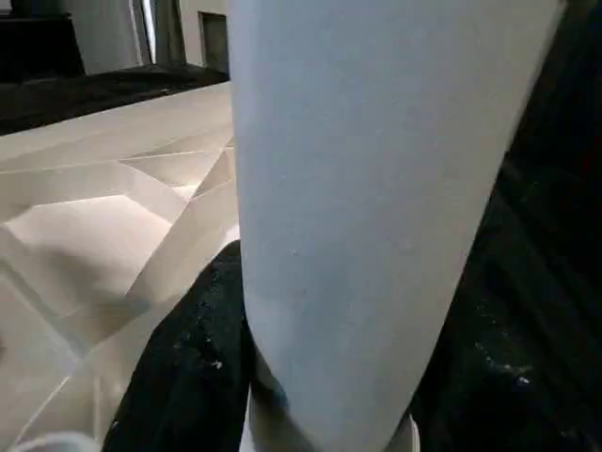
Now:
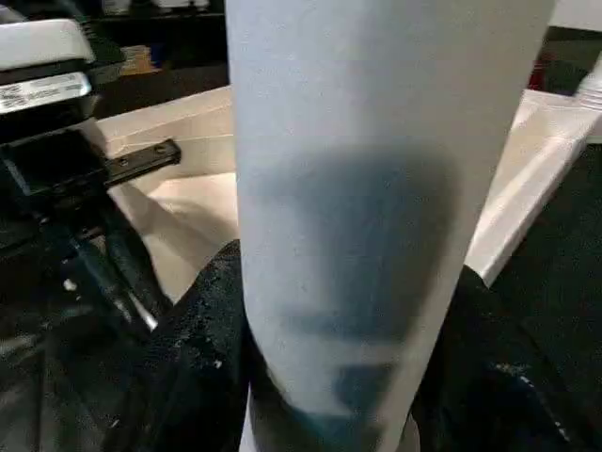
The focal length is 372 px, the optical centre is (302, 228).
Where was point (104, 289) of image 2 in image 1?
out of view
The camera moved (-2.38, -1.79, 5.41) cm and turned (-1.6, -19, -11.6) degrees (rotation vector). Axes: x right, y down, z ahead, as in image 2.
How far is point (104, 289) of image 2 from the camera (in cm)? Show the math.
Same point in image 1: out of view, so can't triangulate
Estimated depth ≈ 17.9 cm
